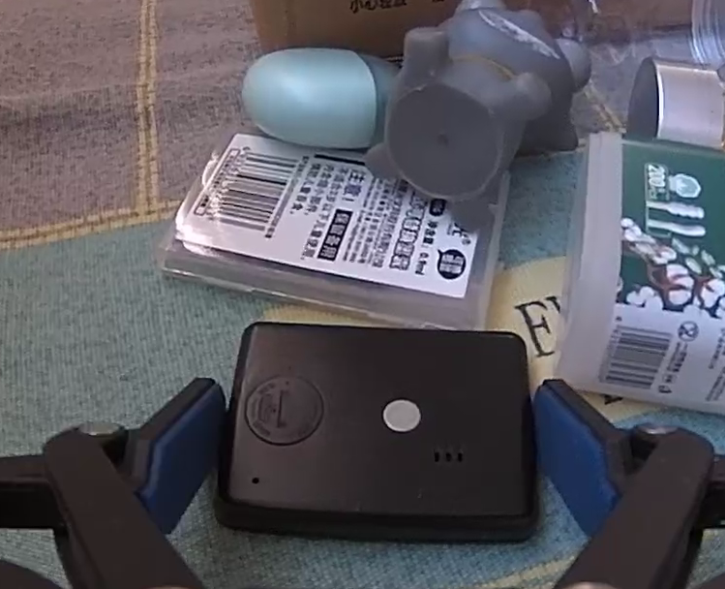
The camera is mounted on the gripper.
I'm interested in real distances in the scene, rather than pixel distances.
<question>Any idea how far pixel (331,118) is from pixel (10,266)?</question>
<answer>10.2 cm.</answer>
<question>Which sits closer to the camera, pixel (243,177) or pixel (103,488), in this frame?</question>
<answer>Pixel (103,488).</answer>
<question>distance camera pixel (324,4)</question>
<answer>21.8 cm.</answer>
<question>How far does the camera sit from pixel (10,266)?</question>
<answer>19.2 cm.</answer>
<question>Which would the camera see as farther away: pixel (435,156) or pixel (200,495)?</question>
<answer>Pixel (435,156).</answer>
<question>From the camera, how far is pixel (331,118)?</question>
<answer>19.1 cm.</answer>
<question>Give me the direct distance from pixel (243,177) to pixel (324,4).</question>
<answer>6.6 cm.</answer>
